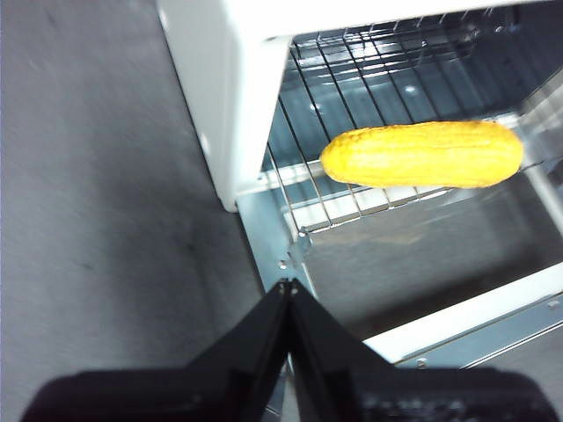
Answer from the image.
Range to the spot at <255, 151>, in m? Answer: 0.236 m
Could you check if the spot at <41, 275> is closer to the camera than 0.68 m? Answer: yes
